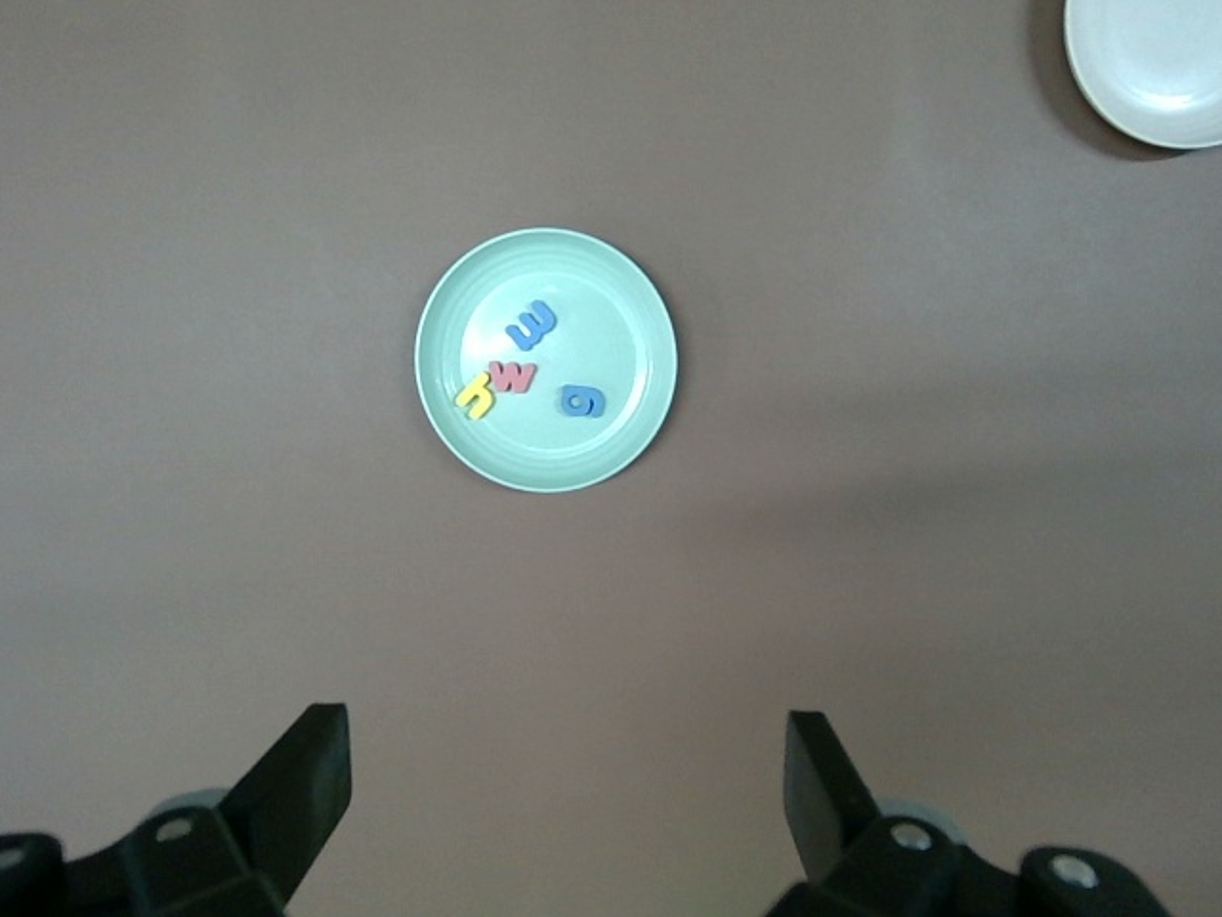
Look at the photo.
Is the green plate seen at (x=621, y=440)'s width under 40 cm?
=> Yes.
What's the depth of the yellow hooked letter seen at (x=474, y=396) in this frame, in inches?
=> Around 22.9 in.
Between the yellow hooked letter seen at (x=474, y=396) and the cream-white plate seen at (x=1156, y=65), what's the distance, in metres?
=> Around 0.573 m.
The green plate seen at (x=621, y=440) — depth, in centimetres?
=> Around 58.2 cm.
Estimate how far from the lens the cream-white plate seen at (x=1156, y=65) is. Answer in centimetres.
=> Around 55.3 cm.
